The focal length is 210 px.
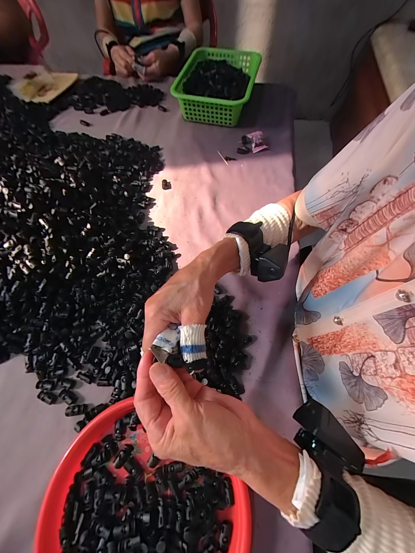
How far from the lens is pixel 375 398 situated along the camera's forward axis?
0.727 ft

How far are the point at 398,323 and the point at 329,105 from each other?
1.754 m

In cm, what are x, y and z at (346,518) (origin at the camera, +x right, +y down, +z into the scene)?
(10.5, 18.4, 14.9)

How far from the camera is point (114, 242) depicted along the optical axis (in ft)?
1.323

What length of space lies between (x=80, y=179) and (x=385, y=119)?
0.511 metres

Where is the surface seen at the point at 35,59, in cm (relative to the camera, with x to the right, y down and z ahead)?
(-77.6, -97.6, 96.8)

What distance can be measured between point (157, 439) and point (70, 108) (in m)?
0.939

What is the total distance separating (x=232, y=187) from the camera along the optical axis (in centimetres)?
53.1

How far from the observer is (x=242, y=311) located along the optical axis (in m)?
0.385

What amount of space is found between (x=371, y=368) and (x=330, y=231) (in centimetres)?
17.4

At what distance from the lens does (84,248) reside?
1.245ft

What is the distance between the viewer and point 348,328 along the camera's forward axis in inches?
9.66

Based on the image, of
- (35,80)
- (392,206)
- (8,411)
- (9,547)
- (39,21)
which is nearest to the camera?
(392,206)

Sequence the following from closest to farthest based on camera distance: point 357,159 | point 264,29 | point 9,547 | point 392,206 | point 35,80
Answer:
point 392,206 → point 357,159 → point 9,547 → point 35,80 → point 264,29

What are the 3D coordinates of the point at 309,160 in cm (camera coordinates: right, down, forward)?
(70.0, -79.5, 142.6)

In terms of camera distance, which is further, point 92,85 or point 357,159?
point 92,85

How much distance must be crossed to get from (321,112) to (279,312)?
1660mm

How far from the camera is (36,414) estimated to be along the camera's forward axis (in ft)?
1.080

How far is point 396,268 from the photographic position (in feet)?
0.610

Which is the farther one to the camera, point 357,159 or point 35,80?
point 35,80

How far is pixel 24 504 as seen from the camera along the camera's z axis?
277mm

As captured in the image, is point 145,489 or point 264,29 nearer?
point 145,489

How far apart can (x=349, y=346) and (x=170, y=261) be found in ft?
1.085
